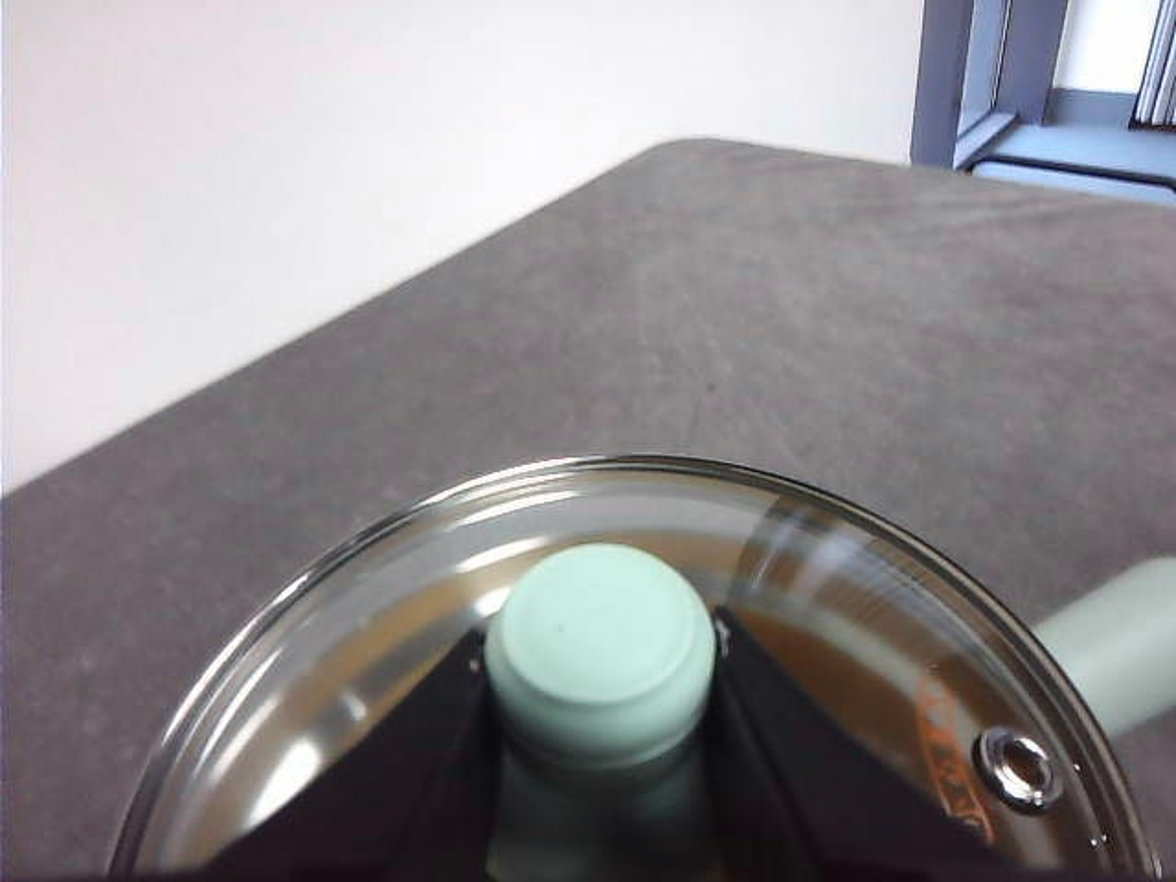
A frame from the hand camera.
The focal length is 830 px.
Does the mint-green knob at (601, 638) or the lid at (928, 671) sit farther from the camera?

lid

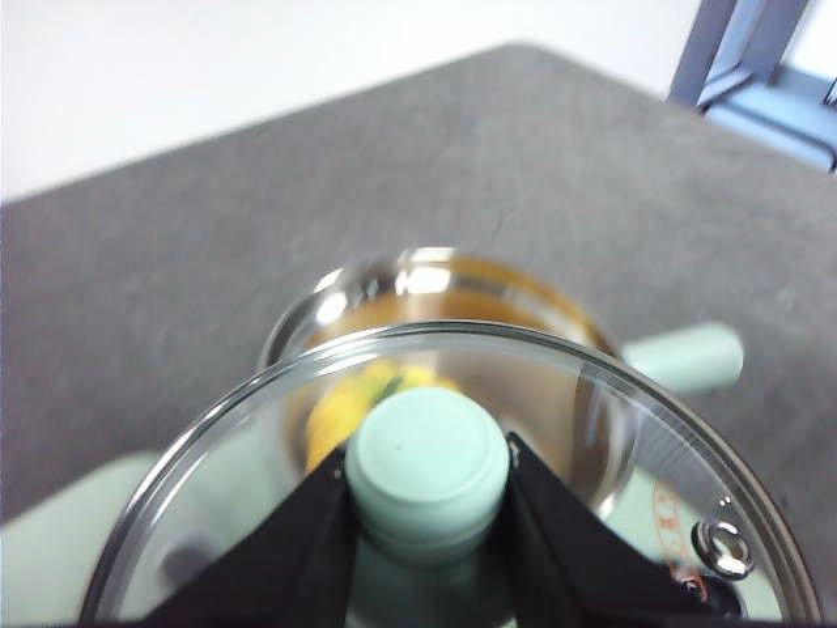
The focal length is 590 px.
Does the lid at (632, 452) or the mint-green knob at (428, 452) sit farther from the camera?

lid

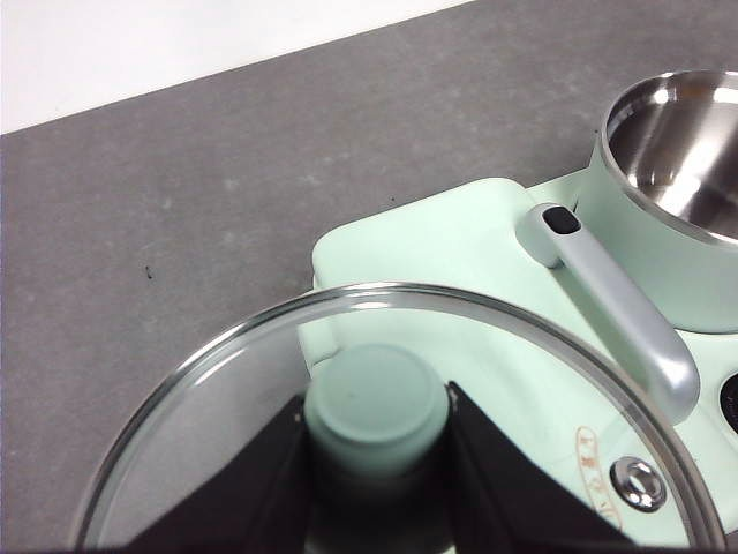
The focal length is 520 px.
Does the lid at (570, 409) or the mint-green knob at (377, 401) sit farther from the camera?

lid

